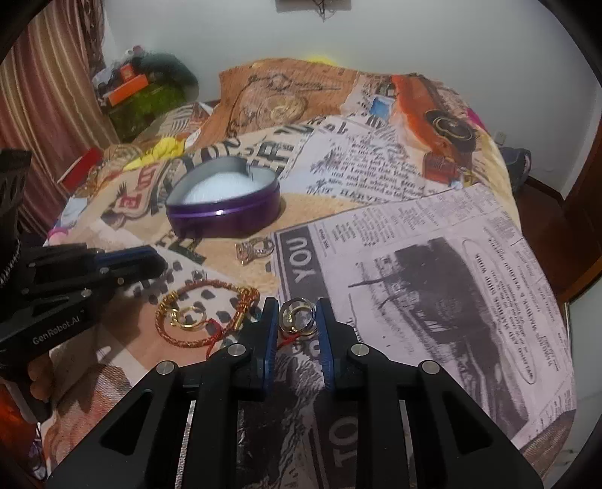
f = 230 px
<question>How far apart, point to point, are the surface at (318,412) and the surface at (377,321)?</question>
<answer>Looks like 0.067 m.</answer>
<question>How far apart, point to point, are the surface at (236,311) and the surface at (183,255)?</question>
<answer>Looks like 0.071 m.</answer>
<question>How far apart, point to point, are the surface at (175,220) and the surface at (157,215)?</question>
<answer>Looks like 0.108 m.</answer>
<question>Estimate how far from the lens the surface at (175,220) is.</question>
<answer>Estimated at 0.173 m.</answer>
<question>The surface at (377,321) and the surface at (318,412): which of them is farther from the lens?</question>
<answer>The surface at (377,321), by depth.</answer>
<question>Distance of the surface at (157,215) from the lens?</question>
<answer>Around 0.252 m.</answer>
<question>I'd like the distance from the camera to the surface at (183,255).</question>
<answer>Close to 0.173 m.</answer>
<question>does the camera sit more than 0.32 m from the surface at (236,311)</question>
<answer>no</answer>
